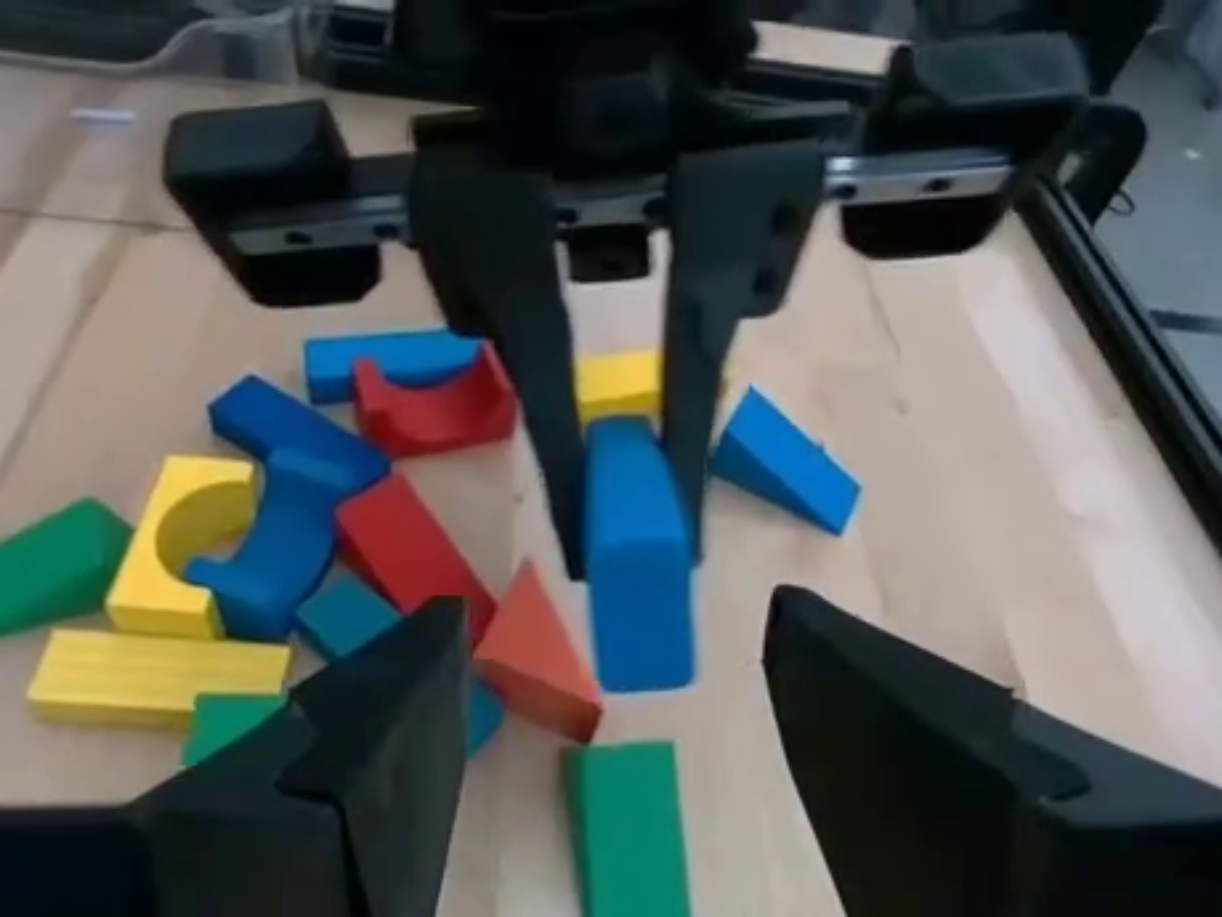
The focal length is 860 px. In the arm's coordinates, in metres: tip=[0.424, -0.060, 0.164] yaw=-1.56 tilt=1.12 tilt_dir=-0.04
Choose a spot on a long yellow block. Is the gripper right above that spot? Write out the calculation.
Long yellow block: pixel (115, 679)
Where the gripper would land: (601, 710)
Error right in the picture ~ -0.122 m
Error up in the picture ~ 0.068 m
Picture right, in the arm's axes = (cos(yaw), sin(yaw)) = (cos(-1.56), sin(-1.56)) = (0.011, -1.000)
Picture up, in the arm's axes = (-sin(yaw), cos(yaw)) = (1.000, 0.011)
Move = error right * picture right + error up * picture up = -0.122 * (0.011, -1.000) + 0.068 * (1.000, 0.011) = (0.067, 0.123) m
Goal = tip + move = (0.424, -0.060) + (0.067, 0.123) = (0.491, 0.063) m
Distance to move = sqrt(0.067**2 + 0.123**2) = 0.140 m
Lined up (within 0.02 m)? 0.140 >= 0.02, so no
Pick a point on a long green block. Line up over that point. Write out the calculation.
Long green block: pixel (33, 583)
Where the gripper would land: (601, 710)
Error right in the picture ~ -0.158 m
Error up in the picture ~ 0.099 m
Picture right, in the arm's axes = (cos(yaw), sin(yaw)) = (cos(-1.56), sin(-1.56)) = (0.011, -1.000)
Picture up, in the arm's axes = (-sin(yaw), cos(yaw)) = (1.000, 0.011)
Move = error right * picture right + error up * picture up = -0.158 * (0.011, -1.000) + 0.099 * (1.000, 0.011) = (0.097, 0.159) m
Goal = tip + move = (0.424, -0.060) + (0.097, 0.159) = (0.521, 0.099) m
Distance to move = sqrt(0.097**2 + 0.159**2) = 0.186 m
Lined up to begin with (within 0.02 m)? 0.186 >= 0.02, so no
